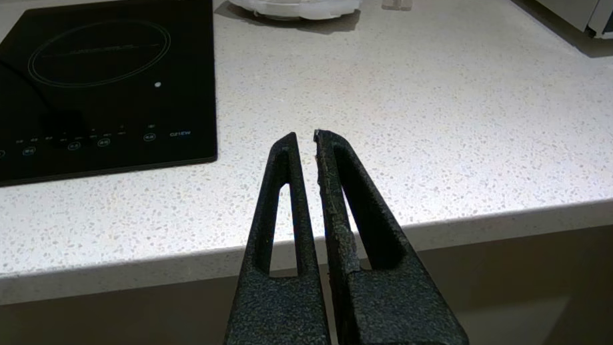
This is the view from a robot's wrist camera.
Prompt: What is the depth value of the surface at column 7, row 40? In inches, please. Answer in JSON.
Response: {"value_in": 23.1}

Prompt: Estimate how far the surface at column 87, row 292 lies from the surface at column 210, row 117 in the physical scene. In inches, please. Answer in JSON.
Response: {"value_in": 8.0}

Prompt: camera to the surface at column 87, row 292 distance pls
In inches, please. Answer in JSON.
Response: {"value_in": 13.5}

